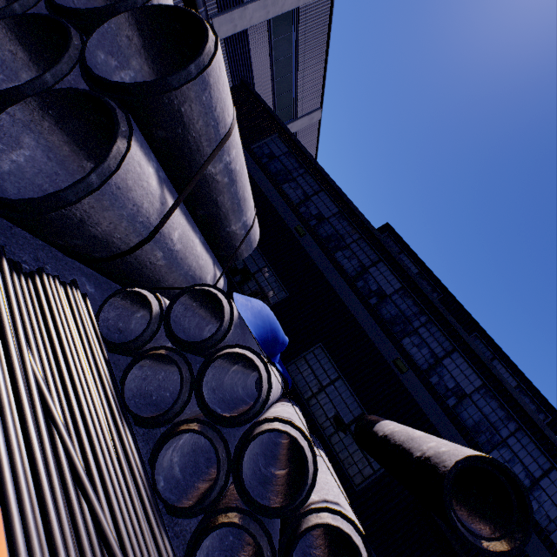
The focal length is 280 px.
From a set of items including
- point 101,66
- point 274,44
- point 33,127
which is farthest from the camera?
point 274,44

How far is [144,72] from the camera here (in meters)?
5.08

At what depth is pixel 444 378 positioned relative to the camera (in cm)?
902

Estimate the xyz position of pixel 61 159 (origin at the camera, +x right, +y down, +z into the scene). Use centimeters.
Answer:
(-350, -191, 449)

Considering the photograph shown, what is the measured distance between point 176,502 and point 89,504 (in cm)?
136

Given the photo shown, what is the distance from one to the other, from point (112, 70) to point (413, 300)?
10222mm

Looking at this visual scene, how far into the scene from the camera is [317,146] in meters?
25.8

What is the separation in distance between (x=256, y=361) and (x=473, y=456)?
3.10 meters

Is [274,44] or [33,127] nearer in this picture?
[33,127]

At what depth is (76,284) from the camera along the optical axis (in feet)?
13.1

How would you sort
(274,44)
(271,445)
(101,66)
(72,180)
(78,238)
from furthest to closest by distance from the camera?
(274,44), (271,445), (72,180), (101,66), (78,238)

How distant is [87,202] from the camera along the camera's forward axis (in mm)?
3260

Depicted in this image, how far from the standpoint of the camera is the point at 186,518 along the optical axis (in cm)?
327

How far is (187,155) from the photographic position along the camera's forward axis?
15.6ft

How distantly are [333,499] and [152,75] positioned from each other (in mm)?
7441

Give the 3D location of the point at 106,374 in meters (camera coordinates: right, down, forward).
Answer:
(-2.04, 1.14, 3.31)

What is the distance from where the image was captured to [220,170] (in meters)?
5.42

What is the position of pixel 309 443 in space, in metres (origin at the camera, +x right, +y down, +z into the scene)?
(0.39, 2.06, 3.48)

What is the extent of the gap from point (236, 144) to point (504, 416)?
426 inches

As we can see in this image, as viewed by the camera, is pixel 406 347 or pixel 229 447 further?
pixel 406 347

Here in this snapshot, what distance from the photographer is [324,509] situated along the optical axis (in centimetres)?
324

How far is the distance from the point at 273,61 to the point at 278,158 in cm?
928

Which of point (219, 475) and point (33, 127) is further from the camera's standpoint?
point (33, 127)
